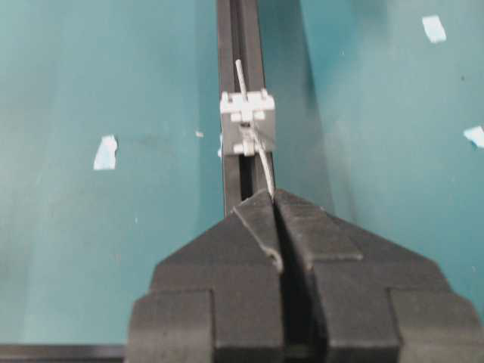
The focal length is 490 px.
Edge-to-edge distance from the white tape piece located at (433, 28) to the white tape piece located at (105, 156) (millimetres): 176
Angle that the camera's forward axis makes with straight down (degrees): 31
